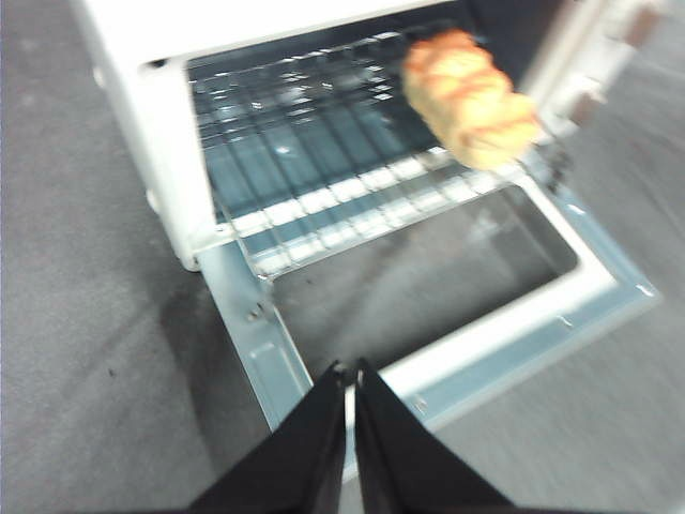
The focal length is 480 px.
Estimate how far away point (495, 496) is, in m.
0.067
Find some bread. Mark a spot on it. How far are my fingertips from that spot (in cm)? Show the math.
Where the fingertips would meet: at (354, 374), depth: about 12.3 cm
Bread: at (484, 122), depth: about 33.0 cm
Ahead = object depth - fingertip depth = 33.0 - 12.3 = 20.7 cm
Right of the fingertips: about 9.0 cm
Down from the fingertips: about -12.1 cm
Distance = sqrt(ahead^2 + right^2 + down^2) = sqrt(20.7^2 + 9.0^2 + (-12.1)^2) = 25.6 cm
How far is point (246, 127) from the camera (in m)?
0.411
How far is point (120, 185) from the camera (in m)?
0.389
